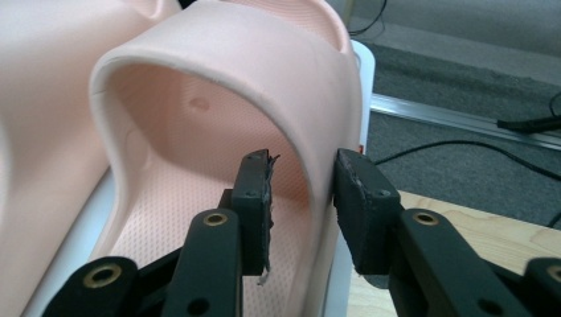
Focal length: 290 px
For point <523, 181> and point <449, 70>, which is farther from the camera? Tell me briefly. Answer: Between point <523, 181> and point <449, 70>, the object deeper in the scene is point <449, 70>.
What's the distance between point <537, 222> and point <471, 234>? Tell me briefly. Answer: Point <537, 222> and point <471, 234> sit about 94.6 cm from each other.
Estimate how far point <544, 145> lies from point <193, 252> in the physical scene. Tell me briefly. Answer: Going straight from point <193, 252> to point <544, 145> covers 147.0 cm.
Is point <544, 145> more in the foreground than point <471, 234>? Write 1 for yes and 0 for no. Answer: 0
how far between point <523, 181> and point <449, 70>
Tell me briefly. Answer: Straight-line distance, point <523, 181> to point <449, 70>: 55.5 cm.
